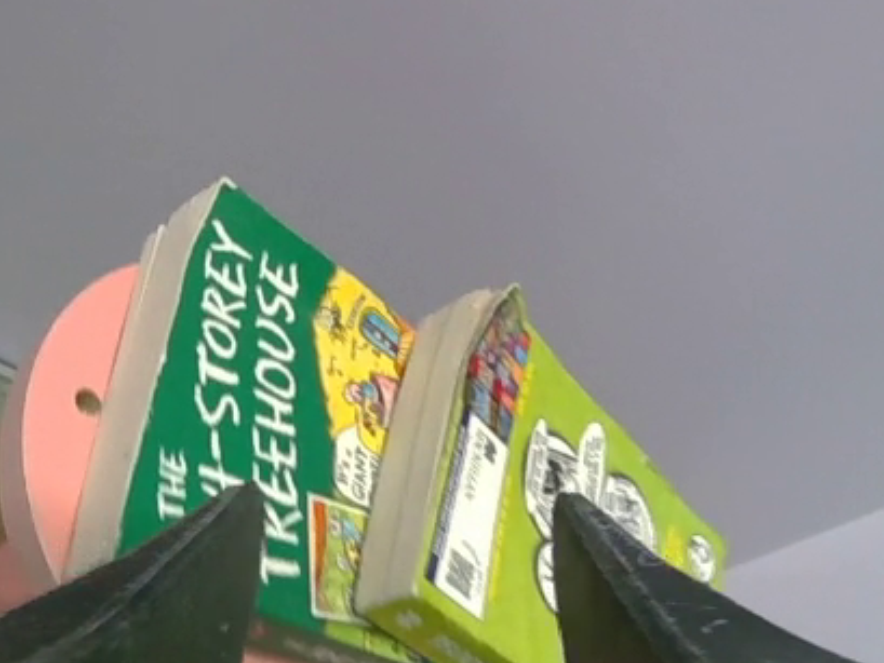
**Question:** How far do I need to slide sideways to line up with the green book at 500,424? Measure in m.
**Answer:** 0.027 m right.

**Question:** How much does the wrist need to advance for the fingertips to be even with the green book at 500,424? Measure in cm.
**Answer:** About 10.5 cm.

